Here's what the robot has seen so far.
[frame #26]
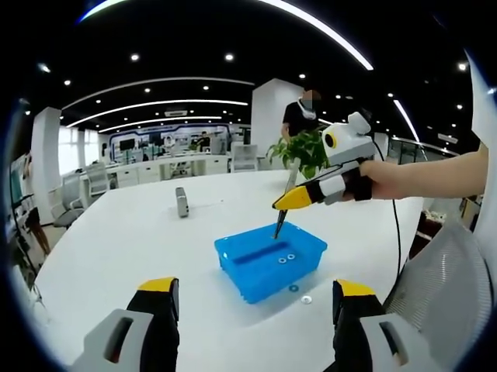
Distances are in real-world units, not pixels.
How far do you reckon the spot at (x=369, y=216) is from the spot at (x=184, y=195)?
0.652 m
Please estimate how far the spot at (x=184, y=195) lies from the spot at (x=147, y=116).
5.498 m
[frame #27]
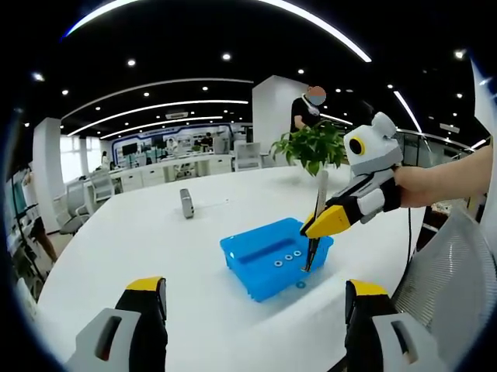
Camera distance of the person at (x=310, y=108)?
1.353 m
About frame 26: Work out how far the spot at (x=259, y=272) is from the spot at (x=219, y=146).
3.295 m
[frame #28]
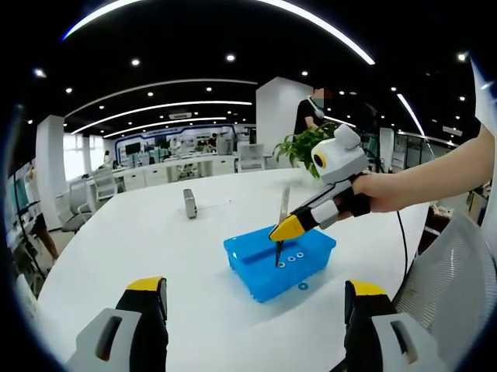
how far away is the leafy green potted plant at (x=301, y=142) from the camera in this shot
0.726 m
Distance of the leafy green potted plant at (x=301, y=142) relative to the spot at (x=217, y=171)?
2.161 m
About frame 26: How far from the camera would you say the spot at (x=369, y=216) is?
0.514 m
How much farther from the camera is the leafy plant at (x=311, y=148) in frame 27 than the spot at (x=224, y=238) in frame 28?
0.299 m
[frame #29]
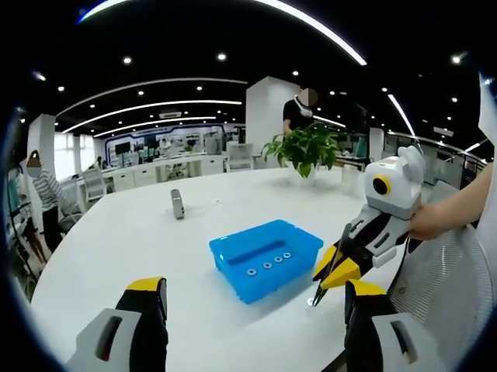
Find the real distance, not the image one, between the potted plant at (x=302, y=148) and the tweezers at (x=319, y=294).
0.620 m
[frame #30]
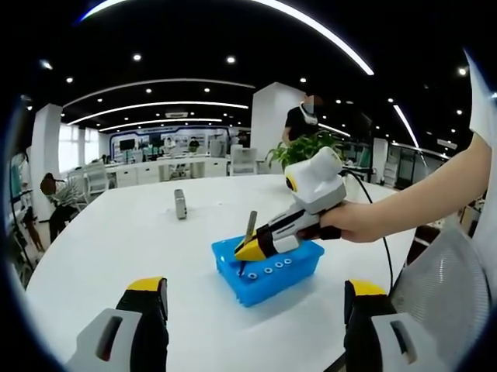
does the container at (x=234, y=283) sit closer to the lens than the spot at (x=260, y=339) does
No
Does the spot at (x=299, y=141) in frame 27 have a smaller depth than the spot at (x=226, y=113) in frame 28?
Yes
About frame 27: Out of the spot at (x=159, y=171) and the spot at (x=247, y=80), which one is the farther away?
The spot at (x=247, y=80)
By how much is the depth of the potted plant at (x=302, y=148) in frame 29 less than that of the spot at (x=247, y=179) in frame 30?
0.415 m
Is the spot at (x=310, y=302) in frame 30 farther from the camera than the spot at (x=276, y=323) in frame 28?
Yes
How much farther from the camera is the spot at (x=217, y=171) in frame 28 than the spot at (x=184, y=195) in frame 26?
2.217 m
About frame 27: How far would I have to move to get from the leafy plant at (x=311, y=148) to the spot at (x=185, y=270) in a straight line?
0.665 m
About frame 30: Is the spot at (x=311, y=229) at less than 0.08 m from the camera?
No
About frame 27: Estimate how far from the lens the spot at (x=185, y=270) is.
0.268 m
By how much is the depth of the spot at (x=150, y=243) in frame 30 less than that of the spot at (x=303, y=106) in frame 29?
1.055 m
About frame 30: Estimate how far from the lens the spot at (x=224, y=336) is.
0.154 m
